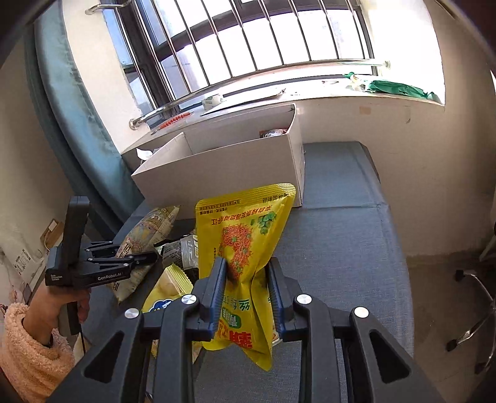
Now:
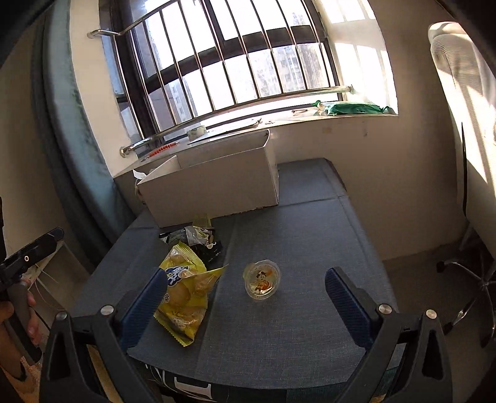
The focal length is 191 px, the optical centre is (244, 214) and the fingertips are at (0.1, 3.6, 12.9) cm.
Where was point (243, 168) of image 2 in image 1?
[260, 161]
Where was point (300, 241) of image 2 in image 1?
[326, 262]
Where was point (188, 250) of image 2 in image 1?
[182, 277]
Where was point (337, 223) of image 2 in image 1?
[372, 243]
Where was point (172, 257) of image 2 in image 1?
[162, 286]
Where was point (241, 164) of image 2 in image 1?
[257, 156]
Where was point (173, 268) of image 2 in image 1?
[162, 302]
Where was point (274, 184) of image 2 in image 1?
[298, 179]
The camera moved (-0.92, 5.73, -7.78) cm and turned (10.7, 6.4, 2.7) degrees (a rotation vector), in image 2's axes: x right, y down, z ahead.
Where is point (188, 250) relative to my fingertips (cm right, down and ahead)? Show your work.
Match in image 1: (182, 277)
Lens distortion: small
Corrected for the turn = (182, 277) rotated by (-10.7, -6.4, -2.7) degrees = (155, 328)
Parallax in y = 328 - 250 = 78 px
Pixels from centre = 328 - 214 = 114 px
Depth = (focal length * move down - pixels from centre * move ahead) / parallax = (191 * 5.73 - 114 * (-7.78)) / 78 = (1094.43 - (-886.92)) / 78 = 1981.35 / 78 = 25.4 cm
Right of the camera ≈ -7.7 cm
Down from the camera ≈ 5.1 cm
From the fingertips = (right, down, depth) - fingertips = (-7.7, 5.1, 25.4) - (0.1, 3.6, 12.9) = (-7.8, 1.5, 12.5) cm
Would closing now pinch that exact spot? no
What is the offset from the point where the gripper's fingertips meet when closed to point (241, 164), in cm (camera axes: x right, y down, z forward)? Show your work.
Match in image 1: (257, 156)
Lens distortion: small
Corrected for the turn = (257, 156) rotated by (-10.7, -6.4, -2.7) degrees = (234, 193)
Parallax in y = 193 - 164 = 29 px
Pixels from centre = 193 - 214 = -21 px
Depth = (focal length * move down - pixels from centre * move ahead) / parallax = (191 * 5.73 - (-21) * (-7.78)) / 29 = (1094.43 - 163.38) / 29 = 931.05 / 29 = 32.1 cm
Right of the camera = (x - centre x) * depth / focal length = (241 - 244) * 32.1 / 191 = -0.5 cm
Down from the camera = (y - centre y) * depth / focal length = (164 - 214) * 32.1 / 191 = -8.4 cm
From the fingertips = (right, down, depth) - fingertips = (-0.5, -8.4, 32.1) - (0.1, 3.6, 12.9) = (-0.6, -12.0, 19.2) cm
Would closing now pinch that exact spot? no
